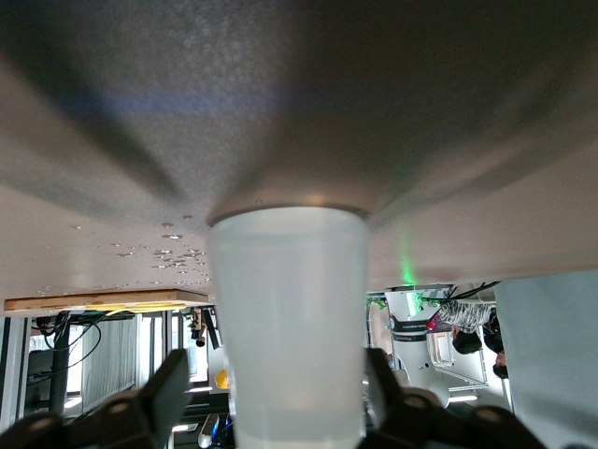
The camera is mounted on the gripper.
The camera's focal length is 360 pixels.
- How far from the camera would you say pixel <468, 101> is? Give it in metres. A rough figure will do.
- 0.07 m
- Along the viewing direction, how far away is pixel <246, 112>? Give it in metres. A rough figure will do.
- 0.07 m
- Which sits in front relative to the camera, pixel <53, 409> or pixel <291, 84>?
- pixel <291, 84>
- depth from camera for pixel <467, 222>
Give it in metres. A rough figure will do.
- 0.18 m
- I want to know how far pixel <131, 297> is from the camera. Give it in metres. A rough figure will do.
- 0.53 m
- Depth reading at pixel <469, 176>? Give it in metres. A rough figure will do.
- 0.11 m
